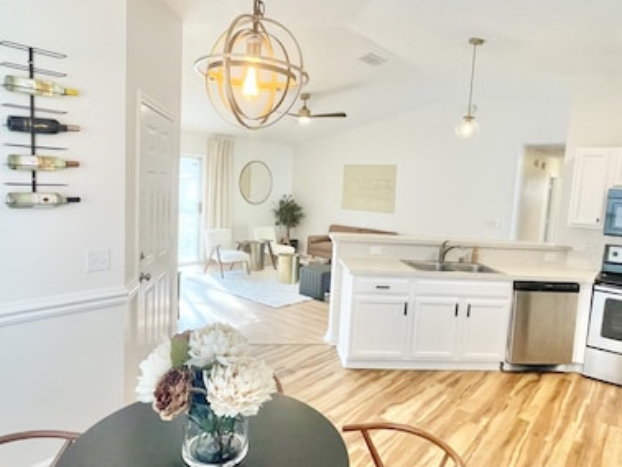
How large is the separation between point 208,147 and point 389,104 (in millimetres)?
3228

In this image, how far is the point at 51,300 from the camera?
85.2 inches

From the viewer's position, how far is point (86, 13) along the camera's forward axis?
2.13m

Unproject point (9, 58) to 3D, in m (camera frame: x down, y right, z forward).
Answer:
(-0.77, -1.32, 1.97)

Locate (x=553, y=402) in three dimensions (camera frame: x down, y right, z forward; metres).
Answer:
(1.25, 1.80, 3.33)

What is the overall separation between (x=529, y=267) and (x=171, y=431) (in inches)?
148

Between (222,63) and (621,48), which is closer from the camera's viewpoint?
(222,63)

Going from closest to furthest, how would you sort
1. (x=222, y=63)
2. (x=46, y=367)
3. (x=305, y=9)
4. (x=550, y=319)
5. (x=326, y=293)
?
1. (x=222, y=63)
2. (x=46, y=367)
3. (x=305, y=9)
4. (x=550, y=319)
5. (x=326, y=293)

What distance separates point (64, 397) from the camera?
2.28 meters

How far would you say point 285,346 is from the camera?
434 cm

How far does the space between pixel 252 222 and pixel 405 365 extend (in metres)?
5.72

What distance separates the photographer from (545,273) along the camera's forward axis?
388 centimetres

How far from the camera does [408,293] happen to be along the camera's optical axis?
12.3 ft

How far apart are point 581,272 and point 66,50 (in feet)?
14.0

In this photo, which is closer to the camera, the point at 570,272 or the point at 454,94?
the point at 570,272

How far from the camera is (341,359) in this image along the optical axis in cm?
396

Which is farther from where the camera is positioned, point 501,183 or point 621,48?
point 501,183

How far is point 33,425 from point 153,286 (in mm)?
1059

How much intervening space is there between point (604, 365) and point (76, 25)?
171 inches

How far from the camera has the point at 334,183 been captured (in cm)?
889

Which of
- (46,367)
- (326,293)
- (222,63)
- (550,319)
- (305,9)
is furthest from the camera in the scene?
(326,293)

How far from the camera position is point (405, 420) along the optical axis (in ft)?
9.89

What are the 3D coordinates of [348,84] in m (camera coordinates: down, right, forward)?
(-2.06, 0.51, 6.16)
